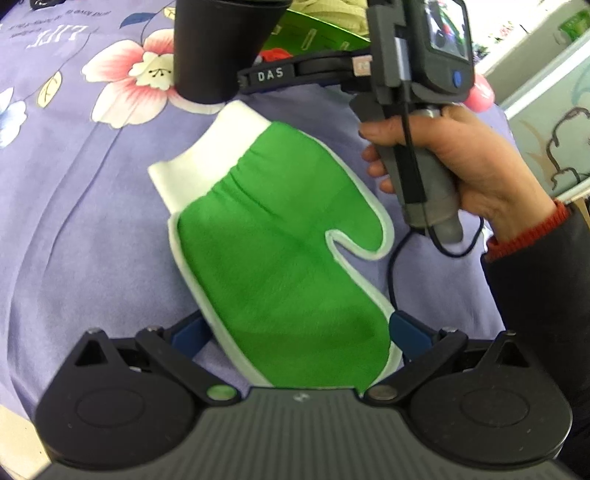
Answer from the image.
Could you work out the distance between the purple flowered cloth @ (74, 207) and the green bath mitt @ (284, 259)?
A straight line from the purple flowered cloth @ (74, 207) to the green bath mitt @ (284, 259) would be 0.143 meters long.
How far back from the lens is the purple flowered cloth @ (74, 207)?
The distance between the lens and the purple flowered cloth @ (74, 207) is 0.129 meters.
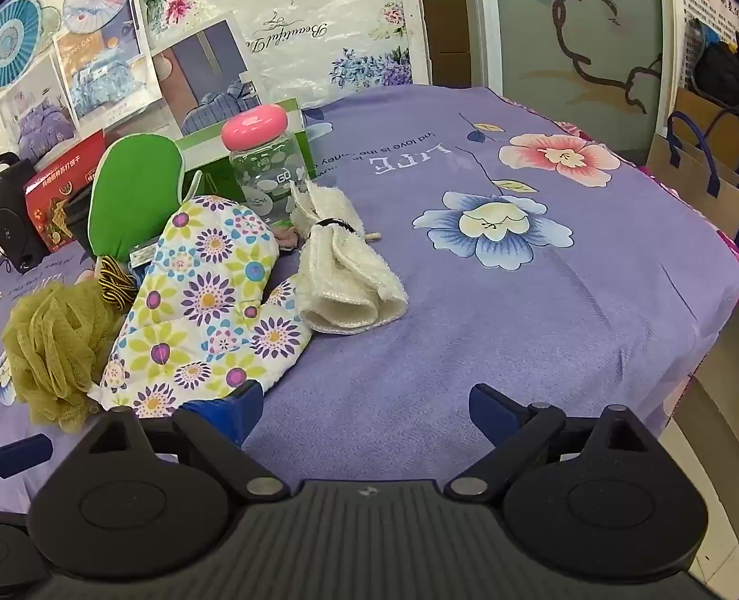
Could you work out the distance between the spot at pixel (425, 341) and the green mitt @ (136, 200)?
A straight line from the spot at pixel (425, 341) to the green mitt @ (136, 200) would be 0.301 meters long.
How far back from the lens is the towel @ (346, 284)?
The distance between the lens and the towel @ (346, 284) is 0.204 meters.
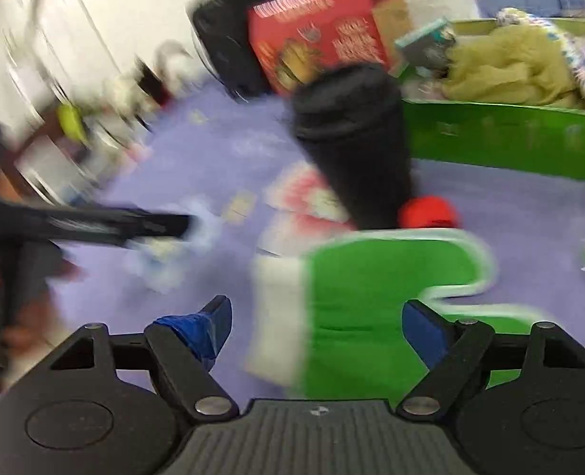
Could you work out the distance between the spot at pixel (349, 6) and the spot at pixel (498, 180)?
A straight line from the spot at pixel (349, 6) to the spot at pixel (498, 180) would be 0.312 meters long.
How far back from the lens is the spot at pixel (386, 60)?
The distance between the lens and the spot at pixel (386, 60) is 0.429 meters.
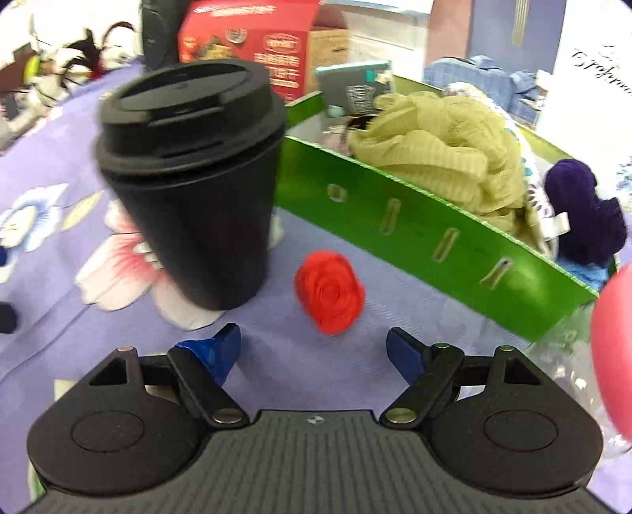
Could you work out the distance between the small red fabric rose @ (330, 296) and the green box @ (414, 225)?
A straight line from the small red fabric rose @ (330, 296) to the green box @ (414, 225) would be 0.065 meters long.
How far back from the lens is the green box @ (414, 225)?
The distance between the lens and the green box @ (414, 225) is 0.165 meters.
